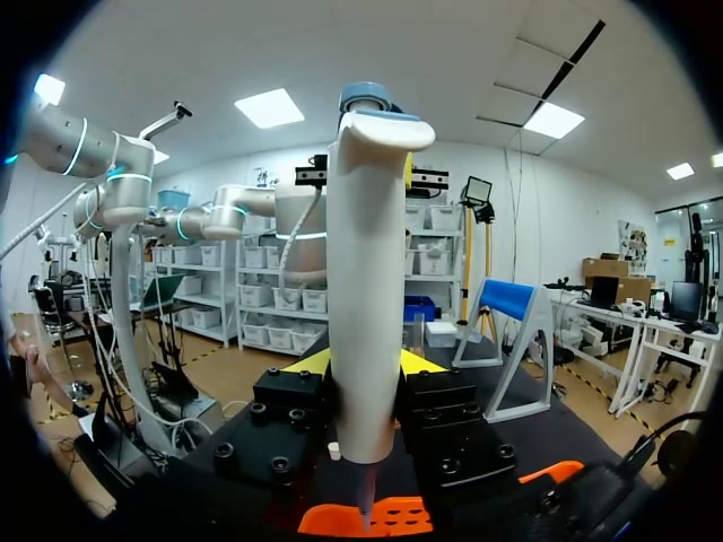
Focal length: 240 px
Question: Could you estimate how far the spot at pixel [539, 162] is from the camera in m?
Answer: 2.47

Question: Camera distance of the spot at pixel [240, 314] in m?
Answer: 2.52

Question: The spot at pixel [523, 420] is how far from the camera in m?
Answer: 0.32

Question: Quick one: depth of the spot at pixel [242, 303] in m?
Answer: 2.37

